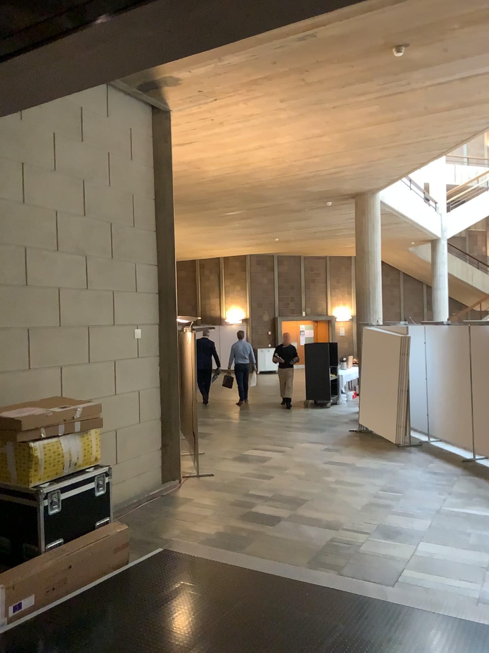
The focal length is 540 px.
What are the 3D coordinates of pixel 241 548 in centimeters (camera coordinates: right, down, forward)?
(-3, 197, 478)

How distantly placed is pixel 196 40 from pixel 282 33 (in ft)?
0.90

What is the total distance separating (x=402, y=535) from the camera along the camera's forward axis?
4.96 meters

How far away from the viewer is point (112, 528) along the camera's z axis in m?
4.57

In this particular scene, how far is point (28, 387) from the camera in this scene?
4367 mm

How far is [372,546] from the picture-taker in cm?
479

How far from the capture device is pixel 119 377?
4938 millimetres

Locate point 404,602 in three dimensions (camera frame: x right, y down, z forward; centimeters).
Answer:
(115, 200, 392)

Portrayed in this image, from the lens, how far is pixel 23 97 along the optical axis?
212 cm

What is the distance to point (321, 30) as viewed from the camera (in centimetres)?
168

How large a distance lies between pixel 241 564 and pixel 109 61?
4.08 meters

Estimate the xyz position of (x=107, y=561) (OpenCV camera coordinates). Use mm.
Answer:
(-1138, 1940, 4461)

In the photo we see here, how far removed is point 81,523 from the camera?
4.52 meters

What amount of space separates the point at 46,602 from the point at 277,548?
193 cm

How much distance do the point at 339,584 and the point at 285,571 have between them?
0.48 metres

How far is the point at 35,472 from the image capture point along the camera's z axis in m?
4.31
